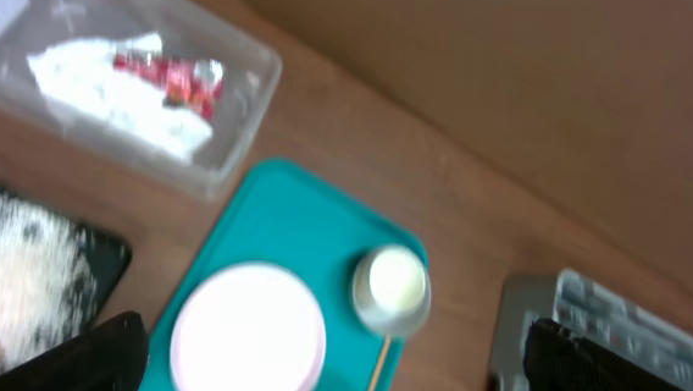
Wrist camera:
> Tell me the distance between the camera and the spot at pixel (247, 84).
That's 0.557 m.
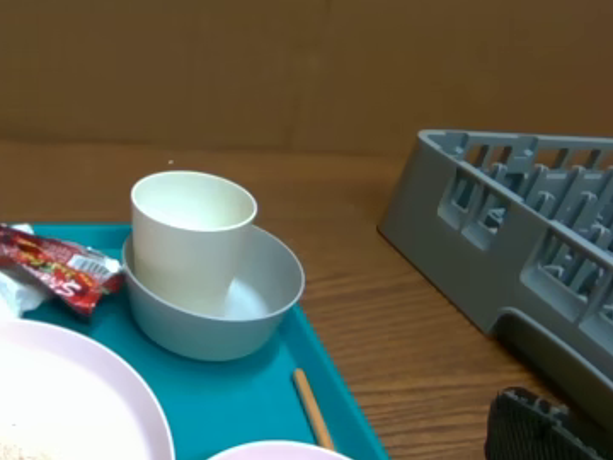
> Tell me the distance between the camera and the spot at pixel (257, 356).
That's 0.357 m.
